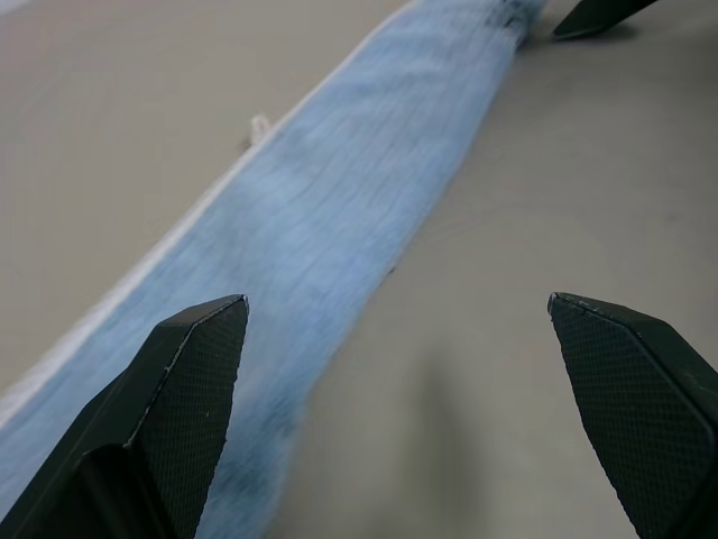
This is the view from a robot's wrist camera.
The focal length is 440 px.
The point at <305, 143> is how far from the camera?
A: 16 inches B: 8 inches
B
The point at <228, 318> is how far from the camera?
A: 8 inches B: 2 inches C: 4 inches
C
The point at <244, 511> is how far from the camera?
A: 23 inches B: 10 inches C: 2 inches D: 5 inches
D
The point at <239, 200> is how far from the camera?
A: 7 inches B: 5 inches
A
The point at <379, 176> is how far from the camera?
A: 8 inches B: 14 inches
A
The point at <173, 171> is how far from the camera?
A: 4 inches B: 9 inches
B
How far does the point at <580, 52> lie from the point of view of this shot?
A: 9 inches B: 6 inches
A
